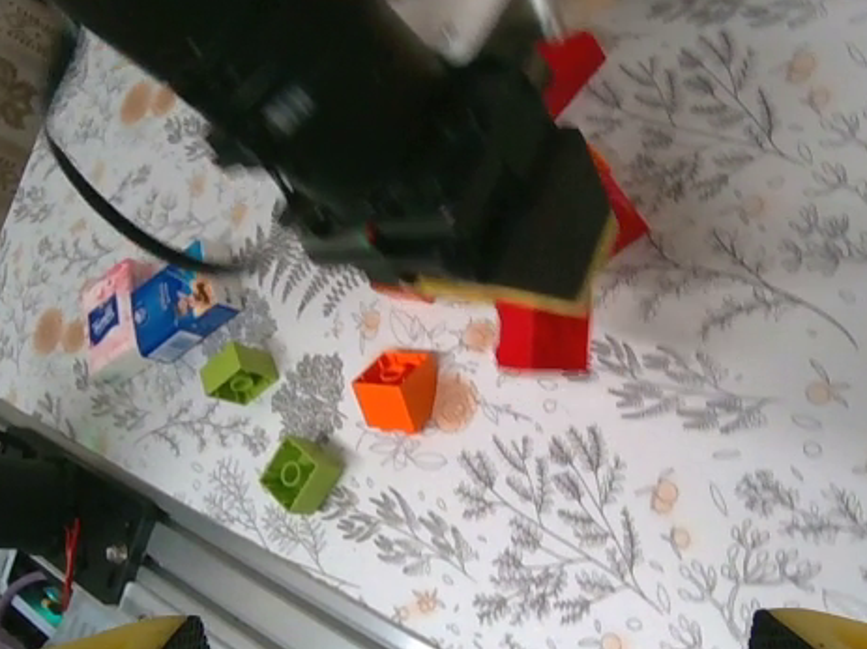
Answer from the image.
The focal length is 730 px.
Judging by the photo, is the orange brick at <396, 388> more to the left or more to the right than the flat blue-and-pink packet?
Answer: right
gripper goes 520 mm forward, fingertips past the orange brick at <396, 388>?
Answer: Yes
